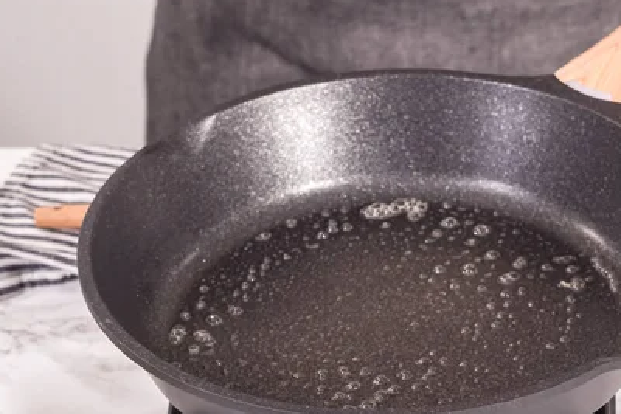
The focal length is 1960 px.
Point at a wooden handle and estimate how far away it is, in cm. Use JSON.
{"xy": [61, 216], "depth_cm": 104.4}
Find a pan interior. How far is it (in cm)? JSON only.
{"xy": [356, 172], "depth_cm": 102.2}
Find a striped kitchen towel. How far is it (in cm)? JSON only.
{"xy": [13, 230], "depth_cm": 106.4}
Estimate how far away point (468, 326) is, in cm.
90.5
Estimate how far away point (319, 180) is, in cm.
102.1
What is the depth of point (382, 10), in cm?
119.8
